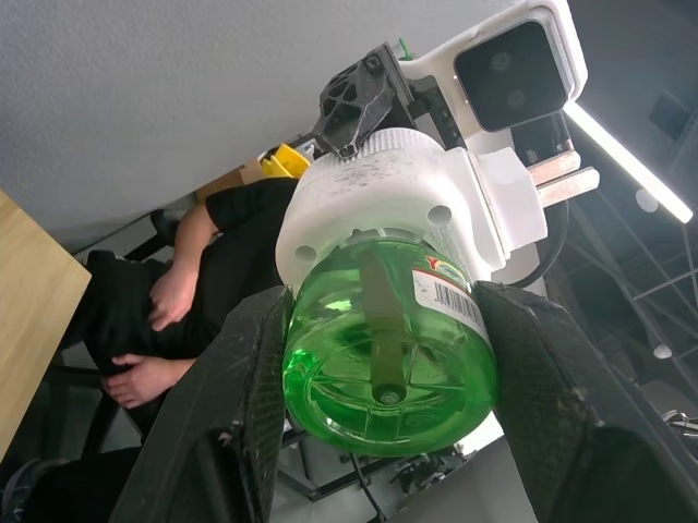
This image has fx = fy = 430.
Is the spot at (x=175, y=302) farther from the camera than the spot at (x=413, y=332)?
Answer:
Yes
Is the spot at (x=184, y=268) farther from the camera than the spot at (x=393, y=300)?
Answer:
Yes
Is the spot at (x=459, y=357) farther from the camera than the spot at (x=396, y=82)?
Answer:
No
